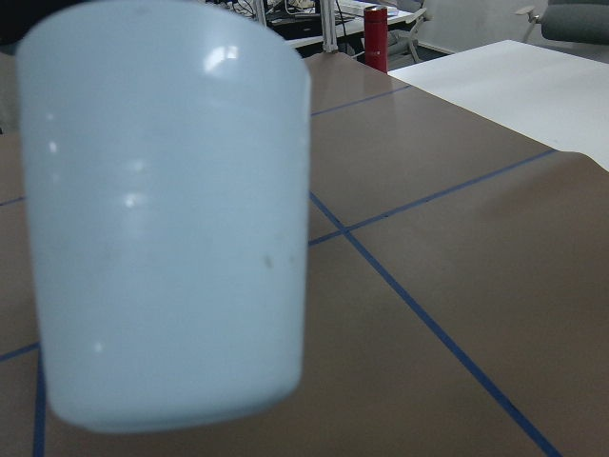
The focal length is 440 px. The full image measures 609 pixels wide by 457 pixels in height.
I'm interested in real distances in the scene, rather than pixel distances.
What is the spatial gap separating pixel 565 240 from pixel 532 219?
0.173 feet

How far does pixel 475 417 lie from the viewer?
38.3 cm

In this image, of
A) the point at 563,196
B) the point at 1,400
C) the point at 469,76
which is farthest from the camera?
the point at 469,76

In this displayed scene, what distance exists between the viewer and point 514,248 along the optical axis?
0.548 meters

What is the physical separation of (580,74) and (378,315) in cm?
114.7

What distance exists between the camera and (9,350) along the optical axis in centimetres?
51.0

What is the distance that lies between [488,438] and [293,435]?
165 millimetres

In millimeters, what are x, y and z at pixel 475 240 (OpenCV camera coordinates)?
(219, 17, 569)

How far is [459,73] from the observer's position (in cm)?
135.1

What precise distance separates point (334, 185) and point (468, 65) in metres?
0.944

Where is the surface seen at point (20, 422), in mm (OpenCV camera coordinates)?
(-281, 193, 432)

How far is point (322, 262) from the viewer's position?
57.0 cm

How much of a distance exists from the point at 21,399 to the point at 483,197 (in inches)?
24.66

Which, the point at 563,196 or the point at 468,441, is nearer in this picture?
the point at 468,441

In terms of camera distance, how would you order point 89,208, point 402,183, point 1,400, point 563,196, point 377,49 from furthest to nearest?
point 377,49 → point 402,183 → point 563,196 → point 1,400 → point 89,208

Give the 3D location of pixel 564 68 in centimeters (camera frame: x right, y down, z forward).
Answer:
(76.1, -46.7, 128.7)

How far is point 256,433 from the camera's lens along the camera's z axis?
39.5 cm

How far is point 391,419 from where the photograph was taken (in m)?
0.391

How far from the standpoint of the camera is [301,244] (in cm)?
17.5

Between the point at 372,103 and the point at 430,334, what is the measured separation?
2.129 feet

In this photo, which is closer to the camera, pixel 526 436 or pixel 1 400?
pixel 526 436

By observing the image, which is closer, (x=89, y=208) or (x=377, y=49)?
(x=89, y=208)

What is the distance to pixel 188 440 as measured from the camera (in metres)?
0.396
